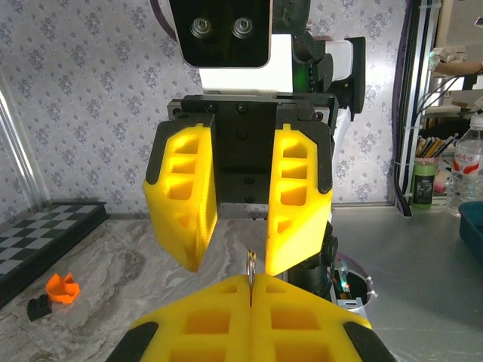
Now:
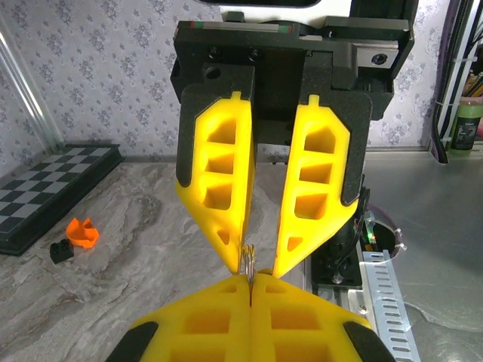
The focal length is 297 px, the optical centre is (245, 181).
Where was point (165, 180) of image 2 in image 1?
[149, 236]
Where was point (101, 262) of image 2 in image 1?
[80, 317]
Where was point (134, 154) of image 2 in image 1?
[120, 212]
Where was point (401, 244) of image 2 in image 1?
[373, 291]
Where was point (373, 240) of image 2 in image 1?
[347, 289]
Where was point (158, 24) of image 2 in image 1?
[149, 96]
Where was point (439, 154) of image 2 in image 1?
[403, 208]
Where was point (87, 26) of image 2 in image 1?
[85, 96]
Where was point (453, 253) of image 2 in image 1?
[420, 298]
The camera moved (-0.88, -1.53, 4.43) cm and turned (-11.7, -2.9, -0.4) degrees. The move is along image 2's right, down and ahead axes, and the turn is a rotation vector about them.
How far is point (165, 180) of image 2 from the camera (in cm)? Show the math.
In image 1: (149, 236)
Lens distortion: small
Corrected for the turn = (149, 236) rotated by (11.7, 2.9, 0.4) degrees = (167, 174)
Disparity in y = 174 - 180 = -6 px, too small to triangulate
Depth by eye: about 69.6 cm
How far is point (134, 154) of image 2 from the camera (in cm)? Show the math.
In image 1: (120, 212)
Lens distortion: small
Corrected for the turn = (120, 212) rotated by (11.7, 2.9, 0.4) degrees = (137, 150)
Disparity in y = 150 - 154 = -4 px, too small to triangulate
Depth by eye: about 86.6 cm
